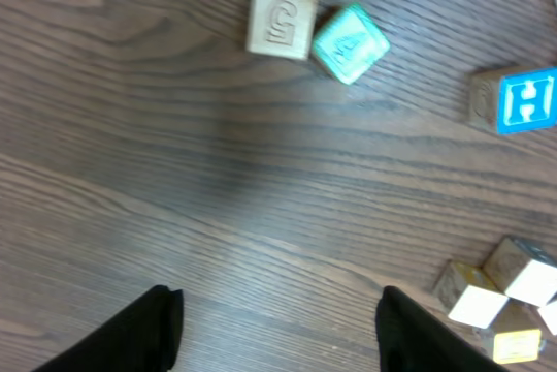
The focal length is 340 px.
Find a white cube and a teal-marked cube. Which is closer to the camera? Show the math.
White cube: at (528, 275), depth ≈ 21.7 cm
Teal-marked cube: at (350, 44), depth ≈ 17.1 cm
Comparison: 17.1 < 21.7
Closer to the camera: teal-marked cube
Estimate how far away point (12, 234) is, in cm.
25.9
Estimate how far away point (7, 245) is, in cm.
26.3
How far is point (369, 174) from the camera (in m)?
0.228
